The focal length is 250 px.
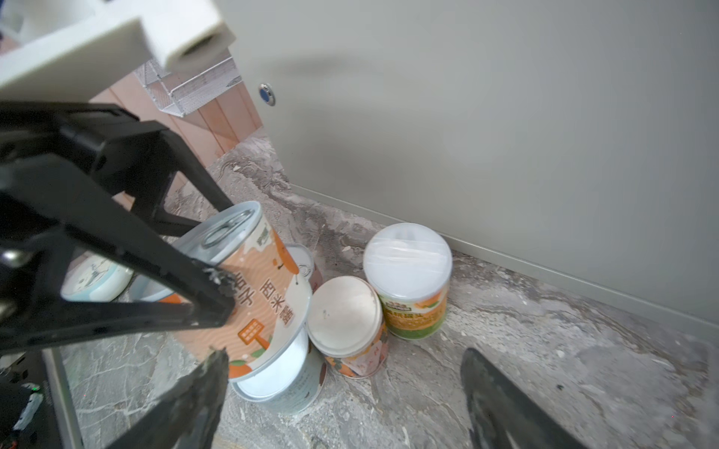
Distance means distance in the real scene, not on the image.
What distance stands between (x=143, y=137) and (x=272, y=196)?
346 millimetres

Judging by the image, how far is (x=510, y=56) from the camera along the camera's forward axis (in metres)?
0.158

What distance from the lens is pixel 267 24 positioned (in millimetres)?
254

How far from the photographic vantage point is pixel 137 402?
28.3 cm

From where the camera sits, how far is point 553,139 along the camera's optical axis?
174mm

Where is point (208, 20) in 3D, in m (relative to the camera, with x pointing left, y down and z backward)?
(0.050, -0.070, -0.094)

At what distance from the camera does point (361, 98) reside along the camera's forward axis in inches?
9.71

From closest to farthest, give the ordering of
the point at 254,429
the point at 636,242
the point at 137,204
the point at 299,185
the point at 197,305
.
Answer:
the point at 197,305
the point at 137,204
the point at 636,242
the point at 254,429
the point at 299,185

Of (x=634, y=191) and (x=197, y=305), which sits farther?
(x=634, y=191)

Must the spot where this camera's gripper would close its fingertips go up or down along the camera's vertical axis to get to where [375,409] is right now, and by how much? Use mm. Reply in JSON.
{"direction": "down", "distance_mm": 110}

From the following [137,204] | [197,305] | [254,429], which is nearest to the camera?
[197,305]

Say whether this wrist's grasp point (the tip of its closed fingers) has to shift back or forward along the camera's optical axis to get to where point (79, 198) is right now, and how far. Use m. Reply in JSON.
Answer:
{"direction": "back", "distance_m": 0.017}

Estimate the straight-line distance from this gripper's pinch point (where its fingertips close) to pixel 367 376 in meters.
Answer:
0.173

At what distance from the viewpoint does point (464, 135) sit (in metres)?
0.209

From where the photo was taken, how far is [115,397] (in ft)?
0.963

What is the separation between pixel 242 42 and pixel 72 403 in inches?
17.89

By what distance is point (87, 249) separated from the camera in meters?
0.079

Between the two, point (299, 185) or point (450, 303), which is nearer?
point (450, 303)

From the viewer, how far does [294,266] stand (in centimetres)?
15.1

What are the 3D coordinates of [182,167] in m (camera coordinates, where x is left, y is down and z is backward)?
(0.100, -0.031, -0.158)

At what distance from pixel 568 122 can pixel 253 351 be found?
0.755ft

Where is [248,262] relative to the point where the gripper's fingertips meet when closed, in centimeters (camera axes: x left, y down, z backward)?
(4.3, -3.2, -2.4)

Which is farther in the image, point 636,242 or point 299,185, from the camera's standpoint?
point 299,185

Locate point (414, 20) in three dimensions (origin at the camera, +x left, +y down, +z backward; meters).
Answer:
(-0.051, -0.132, -0.177)

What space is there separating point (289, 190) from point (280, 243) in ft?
1.142

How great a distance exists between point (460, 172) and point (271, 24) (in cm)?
23.2

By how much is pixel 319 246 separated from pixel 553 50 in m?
0.303
